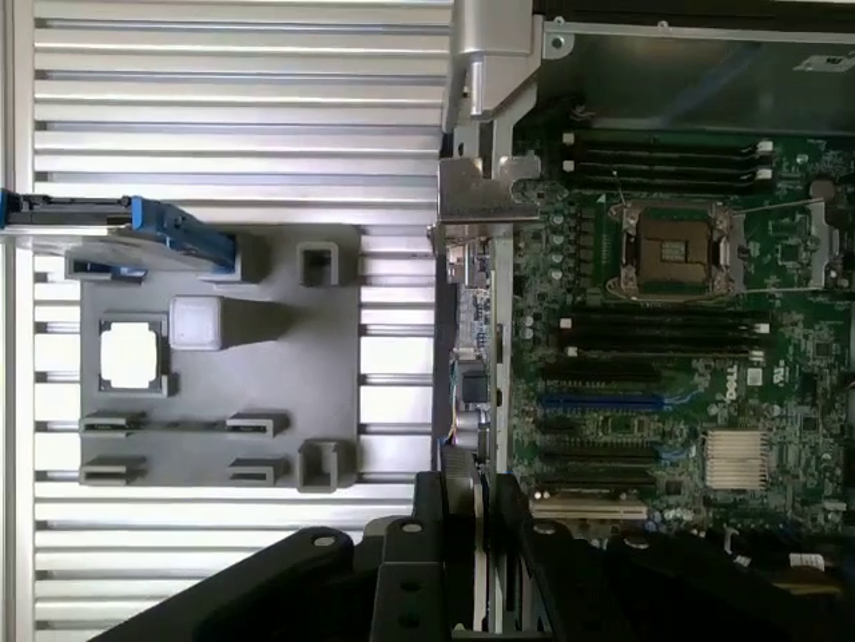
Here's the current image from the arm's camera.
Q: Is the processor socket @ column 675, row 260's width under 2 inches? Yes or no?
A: No
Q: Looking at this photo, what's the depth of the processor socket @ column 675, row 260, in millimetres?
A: It's 397 millimetres away.
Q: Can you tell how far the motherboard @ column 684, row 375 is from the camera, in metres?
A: It's roughly 0.401 metres from the lens.
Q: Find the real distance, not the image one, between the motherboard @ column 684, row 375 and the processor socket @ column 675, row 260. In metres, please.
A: That's roughly 0.088 metres.
